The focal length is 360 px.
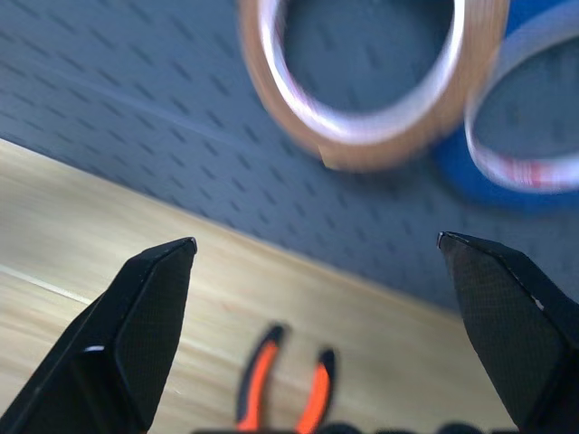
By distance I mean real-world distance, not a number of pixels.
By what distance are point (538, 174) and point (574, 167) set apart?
15mm

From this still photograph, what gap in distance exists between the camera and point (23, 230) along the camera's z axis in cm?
26.8

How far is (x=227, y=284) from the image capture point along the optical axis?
0.28m

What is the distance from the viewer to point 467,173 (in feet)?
0.61

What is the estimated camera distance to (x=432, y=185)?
0.691ft

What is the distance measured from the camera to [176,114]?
228 millimetres

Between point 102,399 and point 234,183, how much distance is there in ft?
0.68

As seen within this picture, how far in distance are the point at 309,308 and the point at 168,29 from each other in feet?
0.71

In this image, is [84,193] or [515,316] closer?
[515,316]

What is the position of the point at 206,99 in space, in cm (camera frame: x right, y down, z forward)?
(-4.7, -7.1, 21.2)

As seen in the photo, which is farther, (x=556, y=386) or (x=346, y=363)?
(x=346, y=363)

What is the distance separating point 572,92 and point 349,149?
0.10 meters

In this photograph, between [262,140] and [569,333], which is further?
[262,140]

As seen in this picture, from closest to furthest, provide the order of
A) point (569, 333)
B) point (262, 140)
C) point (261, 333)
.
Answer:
point (569, 333)
point (262, 140)
point (261, 333)

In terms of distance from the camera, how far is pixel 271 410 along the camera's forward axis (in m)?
0.24

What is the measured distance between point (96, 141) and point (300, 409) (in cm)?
24.8

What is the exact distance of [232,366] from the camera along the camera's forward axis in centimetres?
24.8

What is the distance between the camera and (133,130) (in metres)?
0.25

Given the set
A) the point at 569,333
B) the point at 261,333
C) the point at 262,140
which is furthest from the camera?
the point at 261,333

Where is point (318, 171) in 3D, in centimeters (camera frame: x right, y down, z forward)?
(2.2, -2.9, 22.9)

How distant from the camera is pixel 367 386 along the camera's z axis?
0.26 metres

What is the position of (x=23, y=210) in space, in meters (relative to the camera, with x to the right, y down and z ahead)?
(-0.206, -0.005, 0.277)

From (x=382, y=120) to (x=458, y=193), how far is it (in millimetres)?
73
